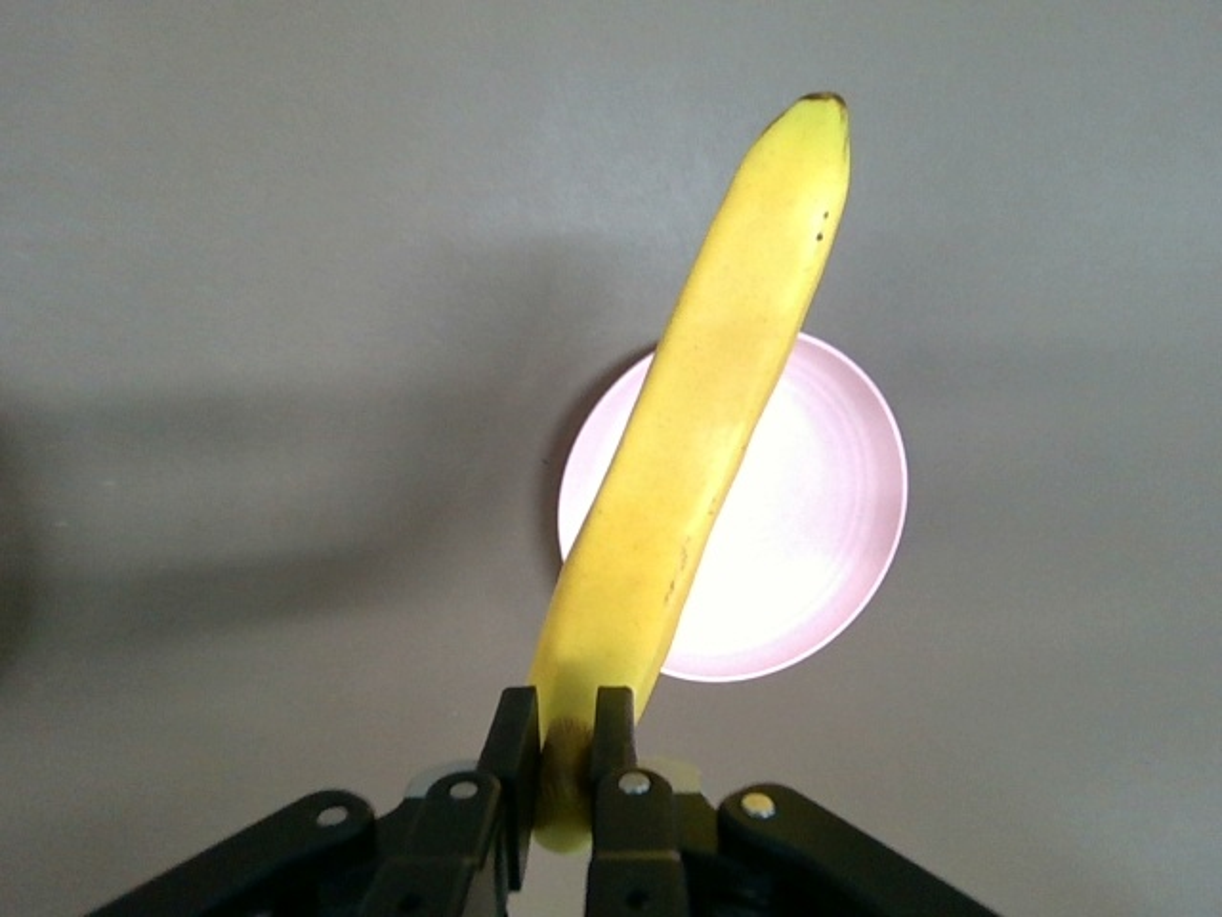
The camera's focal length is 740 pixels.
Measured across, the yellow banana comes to 23 millimetres.
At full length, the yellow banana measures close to 152 millimetres.
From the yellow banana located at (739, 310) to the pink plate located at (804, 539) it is 292 millimetres.
